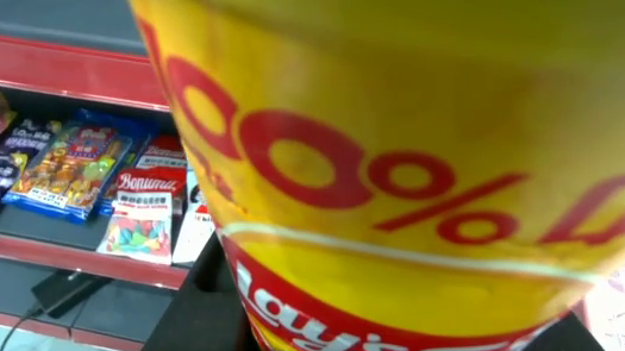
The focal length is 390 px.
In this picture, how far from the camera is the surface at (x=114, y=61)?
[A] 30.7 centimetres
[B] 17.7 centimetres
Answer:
[A] 30.7 centimetres
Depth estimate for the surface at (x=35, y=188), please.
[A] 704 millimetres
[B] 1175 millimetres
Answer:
[A] 704 millimetres
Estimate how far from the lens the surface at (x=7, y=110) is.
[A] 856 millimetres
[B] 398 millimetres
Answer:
[A] 856 millimetres
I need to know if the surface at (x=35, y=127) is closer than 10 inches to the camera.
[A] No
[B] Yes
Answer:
[A] No
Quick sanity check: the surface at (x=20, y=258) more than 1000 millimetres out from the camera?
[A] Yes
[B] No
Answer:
[B] No
